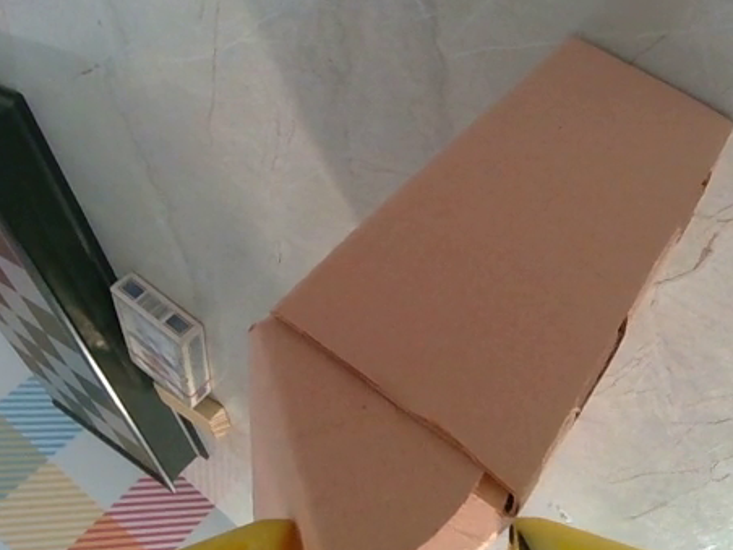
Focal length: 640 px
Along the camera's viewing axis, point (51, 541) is 684mm out.
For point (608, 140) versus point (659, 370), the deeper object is point (659, 370).
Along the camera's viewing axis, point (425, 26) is 165mm out.
